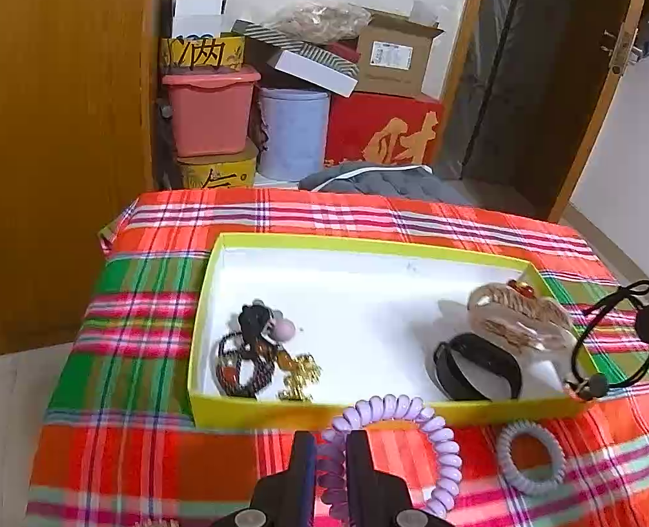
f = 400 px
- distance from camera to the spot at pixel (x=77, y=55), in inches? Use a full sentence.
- From the viewpoint of this photo, the spot at pixel (x=77, y=55) is 18.7 in away.
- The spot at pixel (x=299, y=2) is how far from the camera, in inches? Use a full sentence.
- The spot at pixel (x=299, y=2) appears at a camera distance of 34.0 in.
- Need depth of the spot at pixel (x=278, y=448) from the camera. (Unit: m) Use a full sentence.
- In camera coordinates, the spot at pixel (x=278, y=448) has a depth of 0.200 m.
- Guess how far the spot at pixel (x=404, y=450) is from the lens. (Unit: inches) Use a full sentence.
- From where the picture was taken, the spot at pixel (x=404, y=450) is about 8.2 in away.
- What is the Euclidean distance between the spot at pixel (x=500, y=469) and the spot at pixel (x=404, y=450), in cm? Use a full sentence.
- In the real scene, the spot at pixel (x=500, y=469) and the spot at pixel (x=404, y=450) are separated by 6.5 cm, point to point.
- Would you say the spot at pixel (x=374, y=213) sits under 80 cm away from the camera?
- Yep
